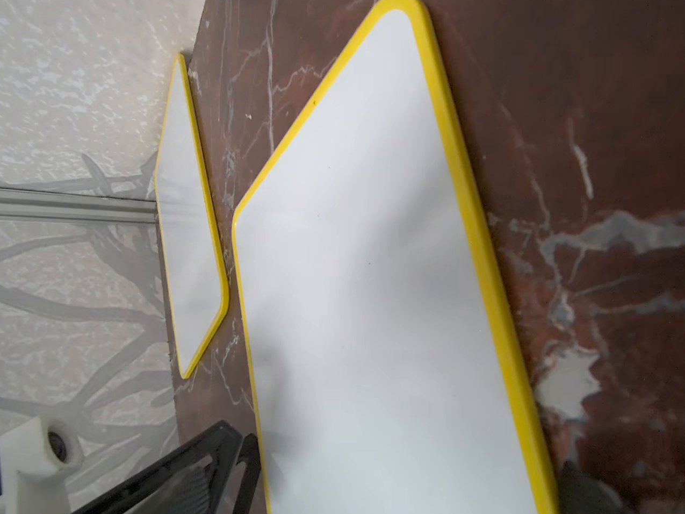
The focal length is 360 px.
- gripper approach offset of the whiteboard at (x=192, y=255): 28.8 centimetres
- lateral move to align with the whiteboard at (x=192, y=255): left 20.0 centimetres
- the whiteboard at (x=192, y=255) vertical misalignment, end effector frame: down 6.2 centimetres
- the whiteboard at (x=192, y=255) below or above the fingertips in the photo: above
